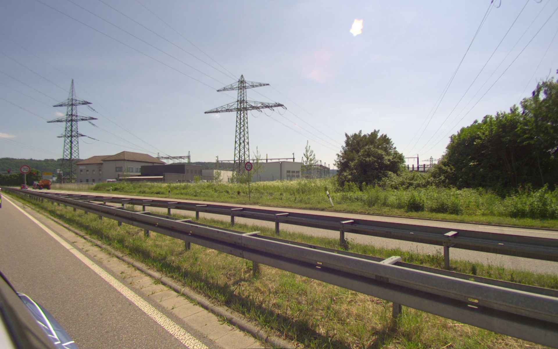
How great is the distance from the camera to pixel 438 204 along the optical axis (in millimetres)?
14709

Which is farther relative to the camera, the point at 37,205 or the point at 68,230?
the point at 37,205

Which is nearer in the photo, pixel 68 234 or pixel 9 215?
pixel 68 234

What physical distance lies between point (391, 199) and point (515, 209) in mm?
5533

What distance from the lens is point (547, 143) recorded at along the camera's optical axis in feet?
55.4

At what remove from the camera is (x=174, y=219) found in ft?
34.6

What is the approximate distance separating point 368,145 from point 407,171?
4415 mm

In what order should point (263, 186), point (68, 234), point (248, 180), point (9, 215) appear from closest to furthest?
point (68, 234) < point (9, 215) < point (263, 186) < point (248, 180)

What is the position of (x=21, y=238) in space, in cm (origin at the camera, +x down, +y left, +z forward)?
(166, 667, 763)

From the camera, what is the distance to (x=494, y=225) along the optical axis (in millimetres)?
11842

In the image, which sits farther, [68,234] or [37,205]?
[37,205]

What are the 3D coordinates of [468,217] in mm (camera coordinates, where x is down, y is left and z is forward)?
(1919, -8678, 12981)

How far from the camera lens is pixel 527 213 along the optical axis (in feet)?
40.1

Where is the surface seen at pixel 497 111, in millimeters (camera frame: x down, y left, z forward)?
(-4018, -14825, 19257)

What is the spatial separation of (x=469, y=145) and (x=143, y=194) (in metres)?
39.3

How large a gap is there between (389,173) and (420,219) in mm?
11422

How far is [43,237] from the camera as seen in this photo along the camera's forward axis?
25.1ft

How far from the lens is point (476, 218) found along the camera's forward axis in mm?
12733

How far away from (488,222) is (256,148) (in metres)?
25.3

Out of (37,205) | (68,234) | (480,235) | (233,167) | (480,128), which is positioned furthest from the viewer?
(233,167)

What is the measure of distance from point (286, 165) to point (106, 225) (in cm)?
3099

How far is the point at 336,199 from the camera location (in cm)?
2072

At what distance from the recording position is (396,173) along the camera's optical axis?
26257 millimetres
